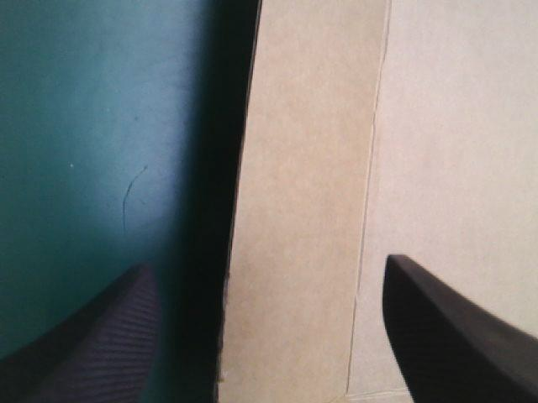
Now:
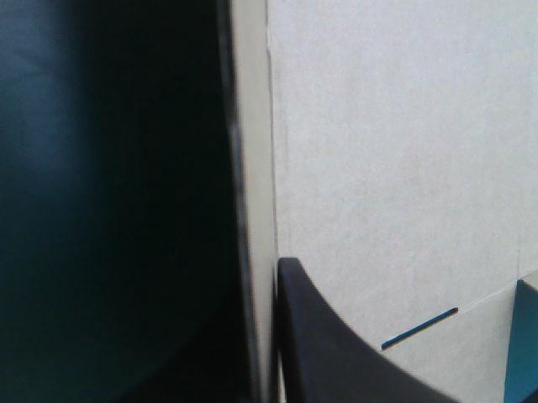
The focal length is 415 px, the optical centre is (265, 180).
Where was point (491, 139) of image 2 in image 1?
[536, 231]
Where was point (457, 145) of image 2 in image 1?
[507, 227]
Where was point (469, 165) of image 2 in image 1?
[517, 247]
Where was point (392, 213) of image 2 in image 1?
[451, 266]
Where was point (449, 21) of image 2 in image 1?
[502, 133]
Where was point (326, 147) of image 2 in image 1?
[405, 198]
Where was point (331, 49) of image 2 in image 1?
[415, 133]
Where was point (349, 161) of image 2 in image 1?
[420, 214]
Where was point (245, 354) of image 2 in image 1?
on the gripper
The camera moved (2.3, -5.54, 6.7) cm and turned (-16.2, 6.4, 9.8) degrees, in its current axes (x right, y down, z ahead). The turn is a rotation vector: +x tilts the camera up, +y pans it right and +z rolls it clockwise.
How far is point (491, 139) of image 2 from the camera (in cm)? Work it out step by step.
Match in image 1: (536, 231)
Lens distortion: small
Without the rotation = (536, 231) rotated by (16.2, -6.4, -9.8) degrees = (473, 72)
Shift in y = 72 - 139 = -67 px
Pixels from centre = 72 - 180 = -108 px
Depth = (focal length * move down - pixels from centre * move ahead) / shift = (415 * (-5.54) - (-108) * 6.7) / (-67) = (-2299.1 - (-723.6)) / (-67) = -1575.5 / (-67) = 23.5 cm
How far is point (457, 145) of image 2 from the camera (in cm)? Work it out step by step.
Match in image 1: (507, 227)
Lens distortion: small
Without the rotation = (507, 227) rotated by (16.2, -6.4, -9.8) degrees = (447, 73)
Shift in y = 73 - 145 = -72 px
Pixels from centre = 73 - 180 = -107 px
Depth = (focal length * move down - pixels from centre * move ahead) / shift = (415 * (-5.54) - (-107) * 6.7) / (-72) = (-2299.1 - (-716.9)) / (-72) = -1582.2 / (-72) = 22.0 cm
